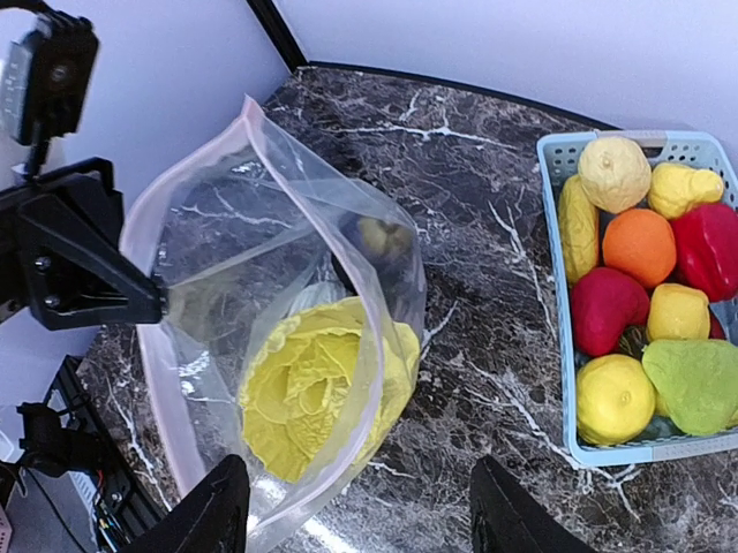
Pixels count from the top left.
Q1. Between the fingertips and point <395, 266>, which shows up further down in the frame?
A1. the fingertips

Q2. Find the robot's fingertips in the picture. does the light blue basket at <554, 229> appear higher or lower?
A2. higher

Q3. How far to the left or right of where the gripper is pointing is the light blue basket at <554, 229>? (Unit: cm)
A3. right: 16.1

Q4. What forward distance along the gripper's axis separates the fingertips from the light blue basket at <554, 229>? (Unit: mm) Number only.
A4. 225

